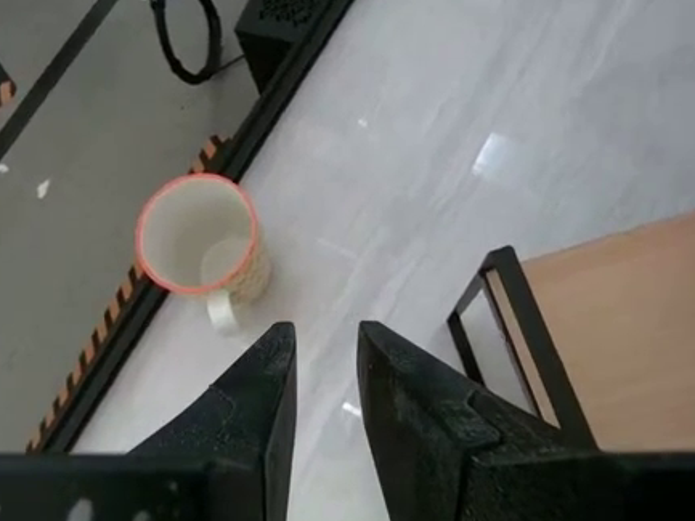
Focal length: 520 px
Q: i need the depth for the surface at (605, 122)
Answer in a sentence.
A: It's about 464 millimeters away.
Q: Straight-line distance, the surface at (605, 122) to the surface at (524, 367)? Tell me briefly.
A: Somewhere around 295 millimeters.
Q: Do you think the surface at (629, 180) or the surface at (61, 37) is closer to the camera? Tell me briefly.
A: The surface at (629, 180), it seems.
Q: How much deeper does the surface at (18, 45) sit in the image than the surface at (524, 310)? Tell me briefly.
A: Approximately 1354 millimeters.
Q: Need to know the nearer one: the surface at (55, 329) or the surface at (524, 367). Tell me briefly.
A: The surface at (524, 367).
